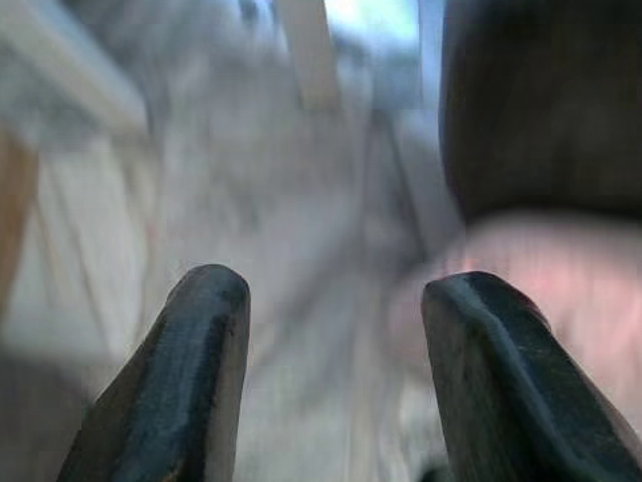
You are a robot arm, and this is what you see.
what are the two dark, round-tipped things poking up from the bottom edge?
the gripper's fingers

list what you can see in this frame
two gripper fingers, blurry pale floor, pinkish rounded thing, dark brown shape, pale posts

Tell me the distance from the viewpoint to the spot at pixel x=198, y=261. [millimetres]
719

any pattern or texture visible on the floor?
It's a mottled pale grey, but too blurred to make out a clear pattern.

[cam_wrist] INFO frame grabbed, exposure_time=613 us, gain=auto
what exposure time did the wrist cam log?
The wrist cam logged an exposure time of 613 us.

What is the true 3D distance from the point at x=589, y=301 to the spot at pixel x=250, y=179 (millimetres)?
497

